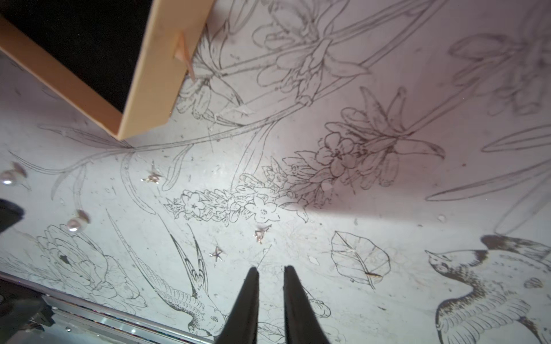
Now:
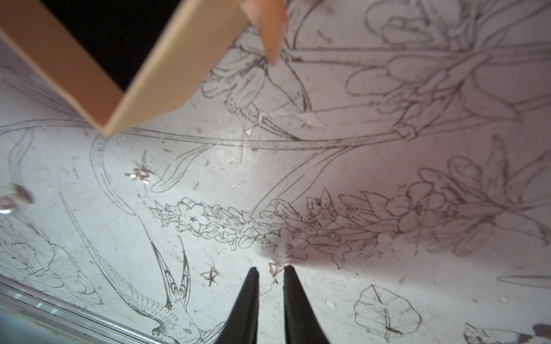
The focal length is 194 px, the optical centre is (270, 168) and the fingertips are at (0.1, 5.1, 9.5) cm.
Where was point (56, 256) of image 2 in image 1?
[109, 266]
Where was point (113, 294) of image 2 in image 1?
[153, 293]
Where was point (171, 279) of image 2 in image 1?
[191, 266]
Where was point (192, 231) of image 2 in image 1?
[195, 217]
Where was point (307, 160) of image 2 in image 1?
[252, 138]
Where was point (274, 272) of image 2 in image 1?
[260, 237]
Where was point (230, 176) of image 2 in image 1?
[209, 165]
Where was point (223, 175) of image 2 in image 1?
[204, 165]
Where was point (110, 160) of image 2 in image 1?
[133, 174]
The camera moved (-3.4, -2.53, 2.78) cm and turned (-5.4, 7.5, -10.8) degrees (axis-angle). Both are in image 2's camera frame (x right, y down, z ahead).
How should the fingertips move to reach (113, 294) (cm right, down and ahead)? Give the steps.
Match in image 1: (153, 293)
Lens distortion: small
With the camera's turn undone = (153, 293) rotated by (5.4, -7.5, 10.8) degrees = (101, 252)
Parallax in y = 252 - 294 = -42 px
Pixels from centre = 252 - 168 = 84 px
Depth = (focal length · move down - pixels from centre · move ahead) / parallax = (194 · (-2.53) - 84 · 2.78) / (-42) = (-490.82 - 233.52) / (-42) = -724.34 / (-42) = 17.2 cm
Right of the camera ≈ -13.9 cm
Down from the camera ≈ 10.4 cm
From the fingertips = (right, down, depth) - fingertips = (-13.9, 10.4, 17.2) - (0.1, 5.1, 9.5) = (-14.0, 5.3, 7.7) cm
Between the fingers? no
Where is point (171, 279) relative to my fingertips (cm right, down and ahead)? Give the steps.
Match in image 1: (191, 266)
Lens distortion: small
With the camera's turn undone = (191, 266) rotated by (5.4, -7.5, 10.8) degrees = (147, 231)
Parallax in y = 231 - 279 = -48 px
Pixels from centre = 231 - 168 = 63 px
Depth = (focal length · move down - pixels from centre · move ahead) / parallax = (194 · (-2.53) - 63 · 2.78) / (-48) = (-490.82 - 175.14) / (-48) = -665.96 / (-48) = 13.9 cm
Right of the camera ≈ -7.1 cm
Down from the camera ≈ 7.5 cm
From the fingertips = (right, down, depth) - fingertips = (-7.1, 7.5, 13.9) - (0.1, 5.1, 9.5) = (-7.2, 2.4, 4.4) cm
Between the fingers? no
